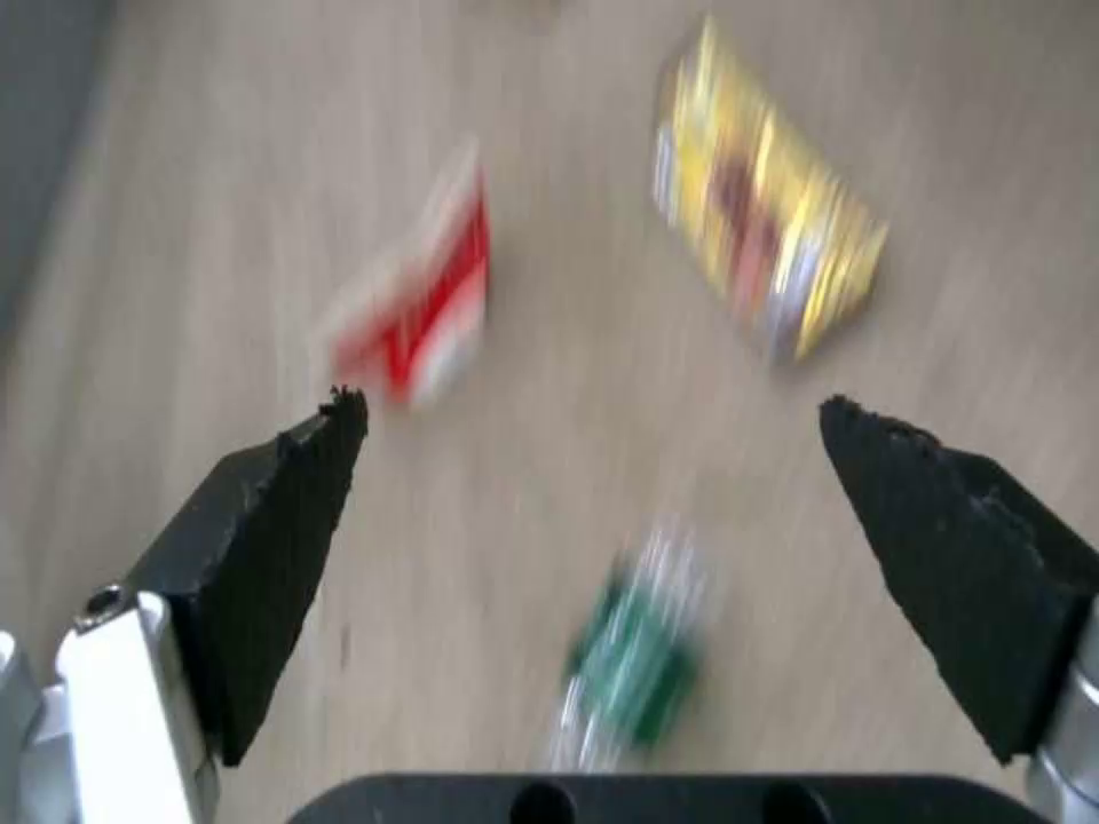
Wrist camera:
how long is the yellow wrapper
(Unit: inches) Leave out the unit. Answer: 7.6
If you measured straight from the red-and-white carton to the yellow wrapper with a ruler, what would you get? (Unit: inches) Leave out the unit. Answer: 10.1
